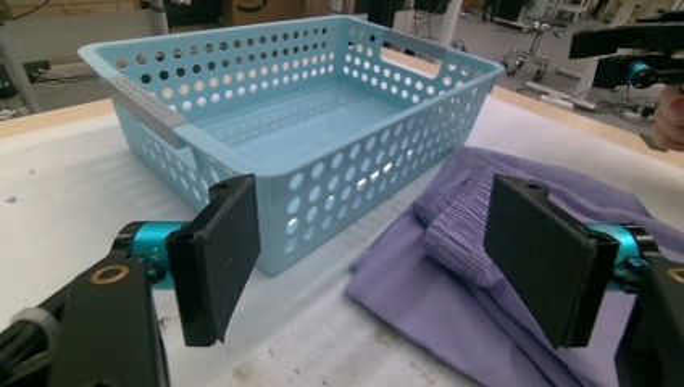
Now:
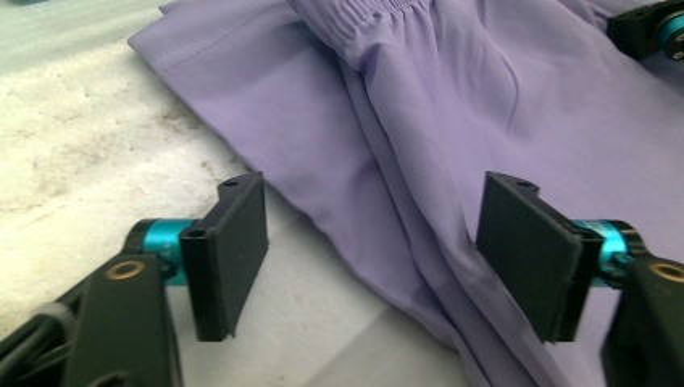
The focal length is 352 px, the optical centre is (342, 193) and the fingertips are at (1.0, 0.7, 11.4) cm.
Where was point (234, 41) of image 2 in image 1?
[400, 277]
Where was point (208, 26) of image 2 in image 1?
[383, 272]
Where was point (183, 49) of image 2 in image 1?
[376, 290]
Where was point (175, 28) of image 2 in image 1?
[366, 278]
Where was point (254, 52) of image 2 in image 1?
[415, 282]
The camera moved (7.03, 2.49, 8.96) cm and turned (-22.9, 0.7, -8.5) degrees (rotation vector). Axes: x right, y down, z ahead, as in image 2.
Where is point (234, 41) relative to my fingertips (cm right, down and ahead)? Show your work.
In image 1: (400, 277)
Lens distortion: small
Without the rotation = (400, 277) rotated by (22.9, -0.7, 8.5) degrees = (392, 142)
Shift in x = 392 - 234 = 158 px
Pixels from centre = 392 - 342 = 50 px
Depth = (focal length * move right - pixels from centre * move ahead) / shift = (352 * 7.03 - 50 * 8.96) / 158 = (2474.56 - 448) / 158 = 2026.56 / 158 = 12.8 cm
Right of the camera = (x - centre x) * depth / focal length = (234 - 342) * 12.8 / 352 = -3.9 cm
Down from the camera = (y - centre y) * depth / focal length = (41 - 193) * 12.8 / 352 = -5.5 cm
From the fingertips = (right, down, depth) - fingertips = (-3.9, -5.5, 12.8) - (1.0, 0.7, 11.4) = (-4.9, -6.2, 1.4) cm
Between the fingers? no
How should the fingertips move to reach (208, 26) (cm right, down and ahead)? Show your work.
In image 1: (383, 272)
Lens distortion: small
Without the rotation = (383, 272) rotated by (22.9, -0.7, 8.5) degrees = (377, 135)
Shift in x = 377 - 208 = 169 px
Pixels from centre = 377 - 342 = 35 px
Depth = (focal length * move right - pixels from centre * move ahead) / shift = (352 * 7.03 - 35 * 8.96) / 169 = (2474.56 - 313.6) / 169 = 2160.96 / 169 = 12.8 cm
Right of the camera = (x - centre x) * depth / focal length = (208 - 342) * 12.8 / 352 = -4.9 cm
Down from the camera = (y - centre y) * depth / focal length = (26 - 193) * 12.8 / 352 = -6.1 cm
From the fingertips = (right, down, depth) - fingertips = (-4.9, -6.1, 12.8) - (1.0, 0.7, 11.4) = (-5.9, -6.8, 1.4) cm
Between the fingers? no
